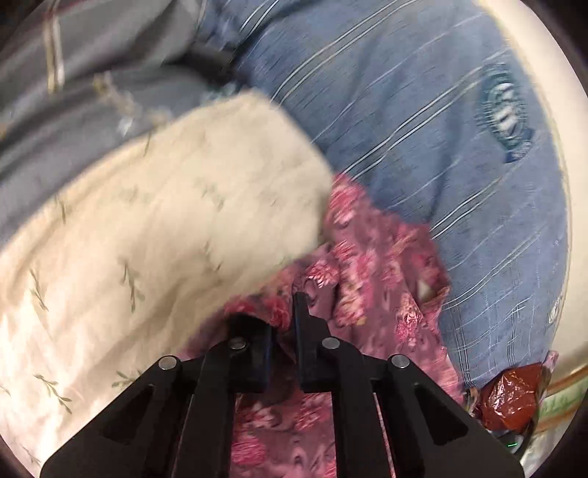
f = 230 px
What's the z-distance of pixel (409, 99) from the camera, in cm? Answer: 19.3 cm
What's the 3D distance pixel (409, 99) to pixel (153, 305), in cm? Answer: 30.2 cm
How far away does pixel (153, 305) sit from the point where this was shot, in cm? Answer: 10.0 cm
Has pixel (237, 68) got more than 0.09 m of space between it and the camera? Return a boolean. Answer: True
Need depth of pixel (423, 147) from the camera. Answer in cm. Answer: 21.6 cm
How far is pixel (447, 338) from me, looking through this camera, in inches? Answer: 13.5 in
